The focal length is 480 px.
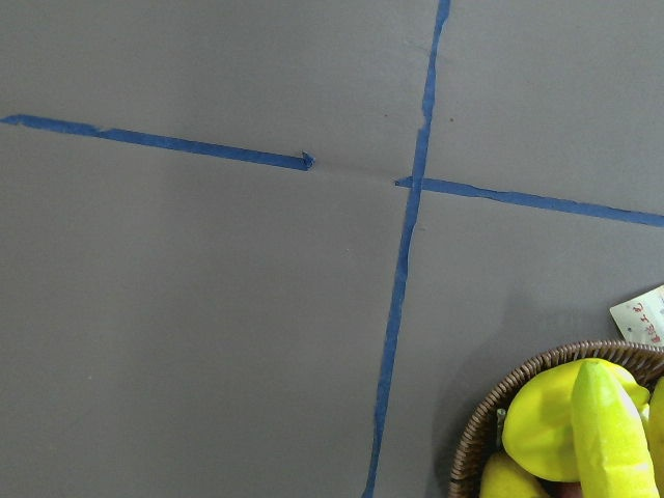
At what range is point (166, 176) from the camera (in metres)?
0.394

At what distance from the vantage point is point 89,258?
0.389 m

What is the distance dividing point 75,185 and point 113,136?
5.1 centimetres

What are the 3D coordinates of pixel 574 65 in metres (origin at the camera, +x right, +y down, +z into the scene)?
(0.204, -0.154, 0.406)

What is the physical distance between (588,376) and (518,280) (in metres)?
0.116

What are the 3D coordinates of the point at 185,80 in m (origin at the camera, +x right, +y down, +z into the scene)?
(-0.124, -0.140, 0.401)

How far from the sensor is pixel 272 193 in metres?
0.395

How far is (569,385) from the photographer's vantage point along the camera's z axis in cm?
32.4

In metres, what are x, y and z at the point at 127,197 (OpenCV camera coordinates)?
(-0.169, -0.041, 0.393)

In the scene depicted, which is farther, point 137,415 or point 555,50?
point 555,50

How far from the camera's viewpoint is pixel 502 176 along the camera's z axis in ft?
1.306

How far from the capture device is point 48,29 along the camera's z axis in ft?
1.320

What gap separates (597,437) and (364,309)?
18.0 centimetres

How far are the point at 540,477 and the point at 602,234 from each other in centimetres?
19.9

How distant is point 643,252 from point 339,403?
0.278 metres

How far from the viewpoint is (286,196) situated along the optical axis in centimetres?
39.5

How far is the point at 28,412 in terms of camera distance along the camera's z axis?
0.379m

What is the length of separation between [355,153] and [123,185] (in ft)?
0.630

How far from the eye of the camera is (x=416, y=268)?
0.392 metres
